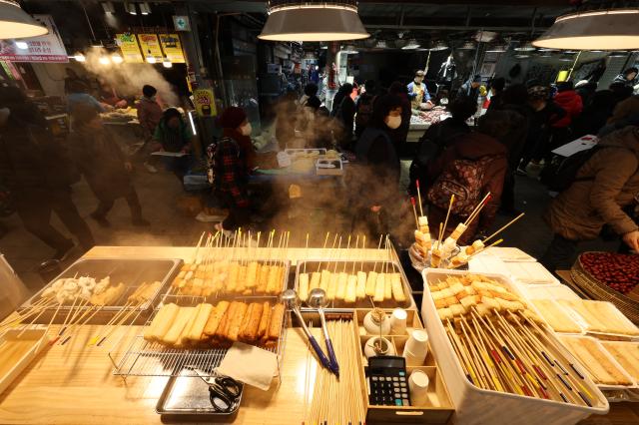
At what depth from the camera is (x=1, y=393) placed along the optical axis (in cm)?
161

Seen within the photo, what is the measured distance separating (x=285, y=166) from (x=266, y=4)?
3.26 meters

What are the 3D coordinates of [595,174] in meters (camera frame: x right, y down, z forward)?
(3.10, -0.43, 2.93)

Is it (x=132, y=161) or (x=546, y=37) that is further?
(x=132, y=161)

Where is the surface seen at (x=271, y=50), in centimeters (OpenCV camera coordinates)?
(-262, -879, 1412)

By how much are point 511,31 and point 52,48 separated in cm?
1354

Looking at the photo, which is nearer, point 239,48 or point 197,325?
point 197,325

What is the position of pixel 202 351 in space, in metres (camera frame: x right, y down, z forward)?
(-0.83, 0.99, 1.85)

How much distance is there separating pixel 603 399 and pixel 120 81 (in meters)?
14.7

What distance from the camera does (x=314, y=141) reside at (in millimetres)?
7195

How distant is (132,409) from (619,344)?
3.09 m

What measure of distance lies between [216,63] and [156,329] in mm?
7243

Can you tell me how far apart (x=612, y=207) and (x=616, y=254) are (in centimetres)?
51

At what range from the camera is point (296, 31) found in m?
1.78

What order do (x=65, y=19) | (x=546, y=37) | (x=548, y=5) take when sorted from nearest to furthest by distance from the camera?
(x=546, y=37)
(x=548, y=5)
(x=65, y=19)

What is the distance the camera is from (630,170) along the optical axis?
2.68m

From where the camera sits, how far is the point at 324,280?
2.38 metres

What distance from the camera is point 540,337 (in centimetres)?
155

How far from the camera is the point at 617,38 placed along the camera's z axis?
216 cm

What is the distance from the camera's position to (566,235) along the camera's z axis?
11.2 feet

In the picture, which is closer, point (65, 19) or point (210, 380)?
point (210, 380)

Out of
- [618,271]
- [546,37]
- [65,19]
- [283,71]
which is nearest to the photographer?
[546,37]

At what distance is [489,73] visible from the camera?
32.4ft
